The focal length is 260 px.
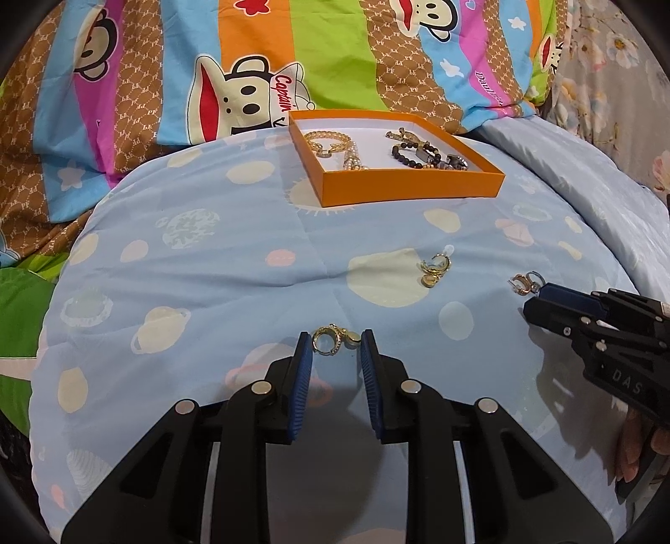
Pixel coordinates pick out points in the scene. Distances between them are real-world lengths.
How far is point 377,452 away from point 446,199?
0.715 ft

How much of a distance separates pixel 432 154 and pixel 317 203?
18.0 centimetres

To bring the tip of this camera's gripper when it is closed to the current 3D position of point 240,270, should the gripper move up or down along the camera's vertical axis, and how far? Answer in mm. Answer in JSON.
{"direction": "up", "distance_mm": 35}

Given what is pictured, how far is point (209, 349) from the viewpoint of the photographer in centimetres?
12.3

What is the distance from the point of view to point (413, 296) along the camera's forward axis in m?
0.152

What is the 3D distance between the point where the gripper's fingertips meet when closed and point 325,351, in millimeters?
8

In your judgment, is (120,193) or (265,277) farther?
(120,193)

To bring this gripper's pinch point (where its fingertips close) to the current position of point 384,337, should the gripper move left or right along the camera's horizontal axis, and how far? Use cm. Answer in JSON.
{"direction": "right", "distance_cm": 2.7}

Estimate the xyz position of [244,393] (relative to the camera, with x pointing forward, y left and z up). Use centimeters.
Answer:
(7.4, 3.0, -4.0)

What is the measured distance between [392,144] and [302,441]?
0.340 meters

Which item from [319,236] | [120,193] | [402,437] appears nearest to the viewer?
[402,437]

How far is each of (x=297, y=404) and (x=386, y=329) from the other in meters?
0.072

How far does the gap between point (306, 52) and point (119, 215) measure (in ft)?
1.270

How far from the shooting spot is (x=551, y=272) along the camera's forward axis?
0.563ft

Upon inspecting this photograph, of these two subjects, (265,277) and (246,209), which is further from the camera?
(246,209)

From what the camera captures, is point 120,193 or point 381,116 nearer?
point 120,193

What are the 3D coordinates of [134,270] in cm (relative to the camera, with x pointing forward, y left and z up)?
(15.2, 15.1, 0.1)

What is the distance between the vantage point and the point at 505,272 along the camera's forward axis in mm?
168

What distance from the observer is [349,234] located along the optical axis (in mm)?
182

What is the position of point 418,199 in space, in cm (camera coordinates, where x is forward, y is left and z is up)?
(22.0, -7.6, 6.6)

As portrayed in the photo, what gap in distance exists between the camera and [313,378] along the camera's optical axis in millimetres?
118

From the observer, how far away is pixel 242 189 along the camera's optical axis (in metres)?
0.216

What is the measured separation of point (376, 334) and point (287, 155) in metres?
0.222

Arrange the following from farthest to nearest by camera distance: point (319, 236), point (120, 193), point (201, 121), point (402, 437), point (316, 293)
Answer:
point (201, 121) → point (120, 193) → point (319, 236) → point (316, 293) → point (402, 437)

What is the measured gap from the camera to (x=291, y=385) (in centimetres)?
8.1

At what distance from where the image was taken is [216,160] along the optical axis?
252mm

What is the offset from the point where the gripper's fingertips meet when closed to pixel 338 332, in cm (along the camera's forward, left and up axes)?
(0.3, -0.2, 0.3)
